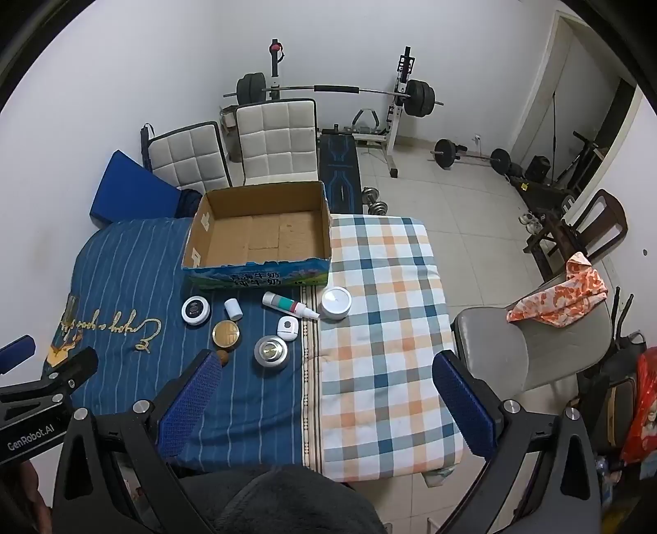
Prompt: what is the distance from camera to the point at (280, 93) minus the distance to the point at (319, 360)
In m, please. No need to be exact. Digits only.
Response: 1.1

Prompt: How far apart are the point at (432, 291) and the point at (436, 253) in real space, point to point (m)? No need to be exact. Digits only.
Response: 1.1

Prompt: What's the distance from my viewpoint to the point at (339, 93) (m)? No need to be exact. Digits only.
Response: 1.7

